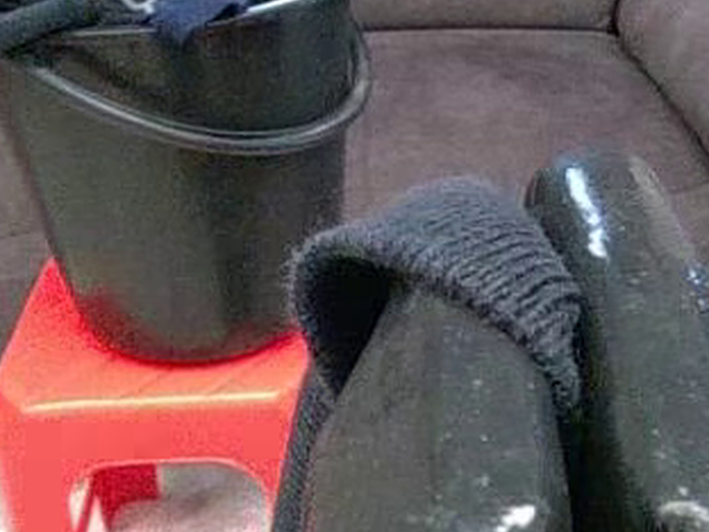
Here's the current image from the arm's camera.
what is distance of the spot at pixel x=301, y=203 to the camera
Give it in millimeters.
roughly 669 millimeters
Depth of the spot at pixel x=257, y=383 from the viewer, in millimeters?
roughly 707 millimeters
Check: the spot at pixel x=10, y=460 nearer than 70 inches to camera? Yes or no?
yes
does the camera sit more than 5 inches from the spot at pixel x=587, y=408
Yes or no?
no
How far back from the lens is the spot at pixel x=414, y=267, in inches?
roughly 2.5 inches
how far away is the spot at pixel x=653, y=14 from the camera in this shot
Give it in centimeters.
roughly 118.2 centimeters
